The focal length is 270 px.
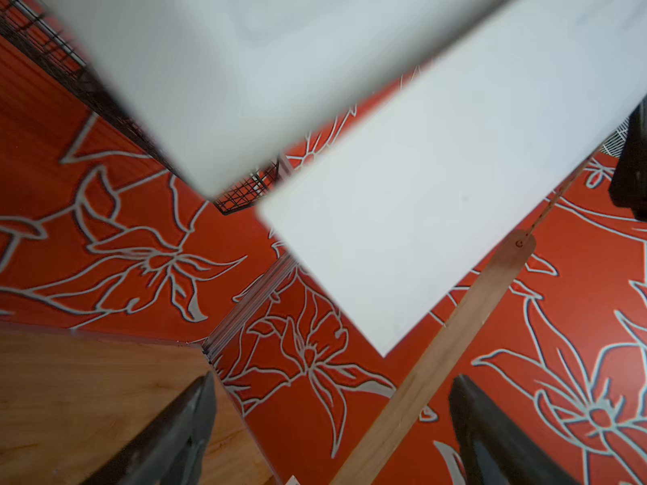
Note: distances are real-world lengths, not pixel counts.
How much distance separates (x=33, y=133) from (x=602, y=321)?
34.70 inches

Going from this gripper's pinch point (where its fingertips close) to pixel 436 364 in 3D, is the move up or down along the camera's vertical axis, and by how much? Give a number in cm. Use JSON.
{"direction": "down", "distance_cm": 5.9}

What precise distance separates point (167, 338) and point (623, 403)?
0.844 metres

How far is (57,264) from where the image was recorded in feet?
1.216

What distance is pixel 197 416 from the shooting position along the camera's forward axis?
8.6 cm

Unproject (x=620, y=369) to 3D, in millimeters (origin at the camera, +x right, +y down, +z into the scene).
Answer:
(522, 209, 462)

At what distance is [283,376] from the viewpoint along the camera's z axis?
63.3 cm

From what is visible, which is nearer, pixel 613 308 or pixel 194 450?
pixel 194 450

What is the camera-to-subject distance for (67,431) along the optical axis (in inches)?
11.93

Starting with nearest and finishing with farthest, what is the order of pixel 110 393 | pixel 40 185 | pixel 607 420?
pixel 40 185, pixel 110 393, pixel 607 420

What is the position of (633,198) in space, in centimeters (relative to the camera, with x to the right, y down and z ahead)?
(22.3, -3.0, 18.5)

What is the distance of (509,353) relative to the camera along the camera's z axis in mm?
521

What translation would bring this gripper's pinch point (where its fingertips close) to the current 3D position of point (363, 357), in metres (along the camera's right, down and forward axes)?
(0.085, 0.187, 0.502)

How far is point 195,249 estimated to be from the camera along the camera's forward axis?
20.27 inches

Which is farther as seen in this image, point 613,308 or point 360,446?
point 613,308

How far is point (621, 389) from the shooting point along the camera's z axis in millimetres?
453

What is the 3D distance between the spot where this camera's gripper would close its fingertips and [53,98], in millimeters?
386

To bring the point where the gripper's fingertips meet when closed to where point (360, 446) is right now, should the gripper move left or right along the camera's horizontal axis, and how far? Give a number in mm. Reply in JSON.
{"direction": "right", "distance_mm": 31}

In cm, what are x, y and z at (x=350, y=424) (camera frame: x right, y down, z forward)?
(5.6, 34.6, 56.2)

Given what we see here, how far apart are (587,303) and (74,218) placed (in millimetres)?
851

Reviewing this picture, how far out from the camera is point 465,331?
25.9 centimetres

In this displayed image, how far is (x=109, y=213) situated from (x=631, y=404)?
863 mm

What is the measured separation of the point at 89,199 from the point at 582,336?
0.824 metres

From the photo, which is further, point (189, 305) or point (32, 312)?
point (189, 305)

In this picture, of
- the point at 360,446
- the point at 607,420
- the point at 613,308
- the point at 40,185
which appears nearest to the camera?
the point at 360,446

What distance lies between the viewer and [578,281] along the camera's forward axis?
1.721ft

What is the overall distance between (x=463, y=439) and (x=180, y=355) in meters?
0.582
